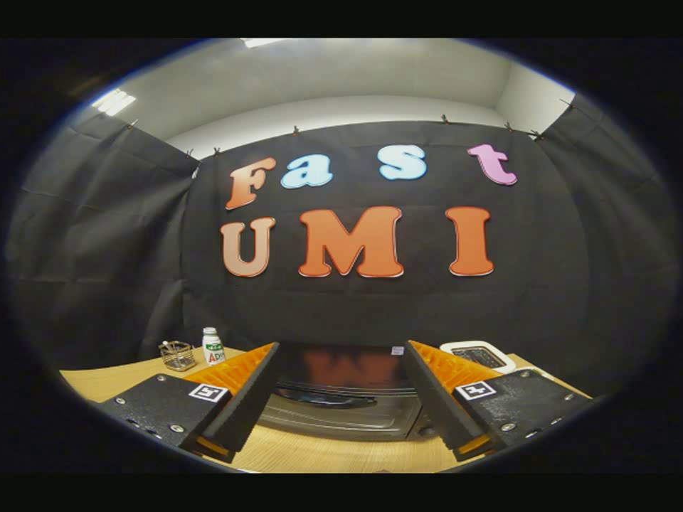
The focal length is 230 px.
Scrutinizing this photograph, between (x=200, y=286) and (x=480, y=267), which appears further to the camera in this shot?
(x=200, y=286)

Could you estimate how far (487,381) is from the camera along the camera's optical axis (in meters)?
0.07

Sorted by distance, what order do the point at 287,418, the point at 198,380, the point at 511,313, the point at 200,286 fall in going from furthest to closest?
the point at 200,286, the point at 511,313, the point at 287,418, the point at 198,380

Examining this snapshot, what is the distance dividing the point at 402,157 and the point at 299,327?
2.749 feet

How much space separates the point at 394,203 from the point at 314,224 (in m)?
0.30

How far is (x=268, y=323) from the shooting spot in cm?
86.1

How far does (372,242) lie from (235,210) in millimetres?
641

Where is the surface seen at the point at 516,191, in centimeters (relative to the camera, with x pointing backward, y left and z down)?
(-65.1, -67.2, -29.0)

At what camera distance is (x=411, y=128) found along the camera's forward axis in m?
0.77

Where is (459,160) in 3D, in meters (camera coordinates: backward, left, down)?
(-0.714, -0.448, -0.421)

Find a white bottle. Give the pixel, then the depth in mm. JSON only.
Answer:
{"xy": [212, 346], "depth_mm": 556}

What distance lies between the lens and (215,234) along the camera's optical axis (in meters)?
0.97

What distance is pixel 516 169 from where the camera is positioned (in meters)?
0.66

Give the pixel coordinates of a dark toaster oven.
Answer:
(341, 405)

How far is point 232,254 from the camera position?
36.61 inches

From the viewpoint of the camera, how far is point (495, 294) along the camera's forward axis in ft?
2.17

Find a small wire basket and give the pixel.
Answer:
[176, 355]

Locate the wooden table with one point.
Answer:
[324, 455]

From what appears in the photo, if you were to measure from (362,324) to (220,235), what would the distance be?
0.78 meters

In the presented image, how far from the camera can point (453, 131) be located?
726mm
